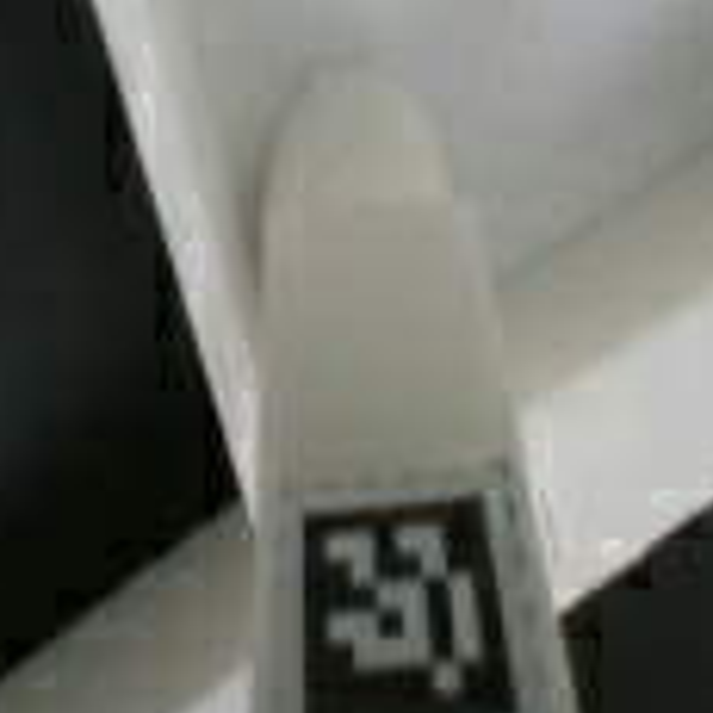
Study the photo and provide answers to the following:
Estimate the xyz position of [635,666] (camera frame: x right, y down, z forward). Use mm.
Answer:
(63, 39, 222)

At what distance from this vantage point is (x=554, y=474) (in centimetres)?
17.3

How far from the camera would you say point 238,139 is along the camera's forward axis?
0.174m

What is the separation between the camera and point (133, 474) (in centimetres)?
19.0

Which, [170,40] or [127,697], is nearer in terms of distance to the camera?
[170,40]

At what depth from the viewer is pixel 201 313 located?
0.505ft

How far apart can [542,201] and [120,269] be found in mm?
79

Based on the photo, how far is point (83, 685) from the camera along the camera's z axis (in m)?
0.187

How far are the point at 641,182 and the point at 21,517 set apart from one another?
0.409 ft

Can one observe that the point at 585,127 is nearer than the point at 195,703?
No

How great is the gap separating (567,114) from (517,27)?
14 millimetres

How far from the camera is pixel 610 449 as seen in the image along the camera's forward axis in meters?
0.173

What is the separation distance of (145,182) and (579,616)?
0.108m

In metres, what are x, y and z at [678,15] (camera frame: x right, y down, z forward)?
(0.060, -0.036, 0.181)

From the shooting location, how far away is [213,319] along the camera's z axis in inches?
6.08

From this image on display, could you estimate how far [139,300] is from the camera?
18.0 cm

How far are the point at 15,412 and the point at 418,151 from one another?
80 mm

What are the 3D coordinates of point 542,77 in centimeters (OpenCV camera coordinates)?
(3.4, -2.9, 18.0)

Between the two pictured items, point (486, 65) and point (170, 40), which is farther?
point (486, 65)

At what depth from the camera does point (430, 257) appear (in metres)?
0.105

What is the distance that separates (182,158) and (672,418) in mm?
89
